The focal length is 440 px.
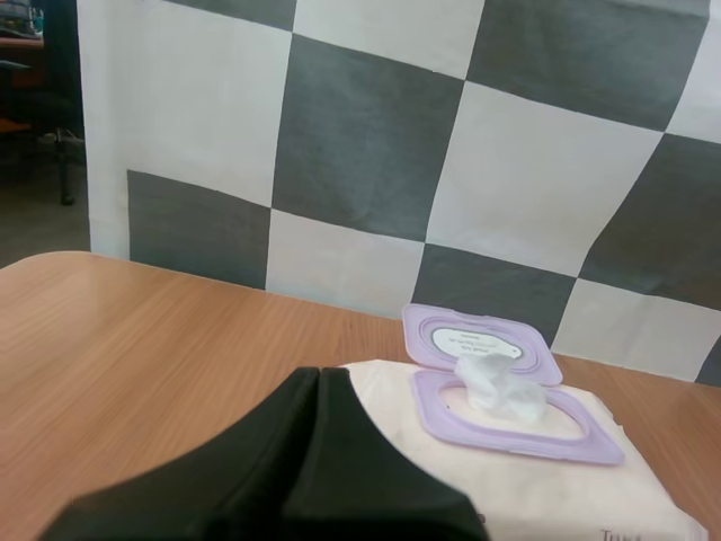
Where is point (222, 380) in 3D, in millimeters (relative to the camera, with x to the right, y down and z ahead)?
(-113, 85, 337)

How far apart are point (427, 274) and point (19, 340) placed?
35.5 centimetres

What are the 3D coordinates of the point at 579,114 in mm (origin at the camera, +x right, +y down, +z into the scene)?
(171, -126, 352)

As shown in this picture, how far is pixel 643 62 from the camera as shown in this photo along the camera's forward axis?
1.079ft

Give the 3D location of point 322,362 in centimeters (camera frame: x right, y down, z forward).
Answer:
(-3.9, 7.9, 37.5)

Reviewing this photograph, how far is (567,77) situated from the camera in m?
0.339

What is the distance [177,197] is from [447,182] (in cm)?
25.4

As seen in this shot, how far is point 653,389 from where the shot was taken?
41.5 cm

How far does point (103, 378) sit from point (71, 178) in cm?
212.1

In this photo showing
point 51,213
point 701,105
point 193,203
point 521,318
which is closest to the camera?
point 701,105

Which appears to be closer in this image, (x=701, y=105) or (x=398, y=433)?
(x=398, y=433)

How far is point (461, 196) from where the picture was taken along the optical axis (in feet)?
1.350

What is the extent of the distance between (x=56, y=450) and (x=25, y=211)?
1.861 metres

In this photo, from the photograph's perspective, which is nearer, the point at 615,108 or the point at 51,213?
the point at 615,108

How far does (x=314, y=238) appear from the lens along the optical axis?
435 mm

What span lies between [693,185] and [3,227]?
196.5 cm

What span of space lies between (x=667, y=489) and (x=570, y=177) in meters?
0.252

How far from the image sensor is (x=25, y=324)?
0.358m

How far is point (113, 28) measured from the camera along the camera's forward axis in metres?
0.347

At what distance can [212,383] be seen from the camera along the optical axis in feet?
1.087

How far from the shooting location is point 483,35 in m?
0.336

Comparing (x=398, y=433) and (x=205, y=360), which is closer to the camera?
(x=398, y=433)

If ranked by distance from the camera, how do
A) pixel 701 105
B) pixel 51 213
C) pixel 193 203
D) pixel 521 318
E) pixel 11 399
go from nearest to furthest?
pixel 11 399 → pixel 701 105 → pixel 193 203 → pixel 521 318 → pixel 51 213
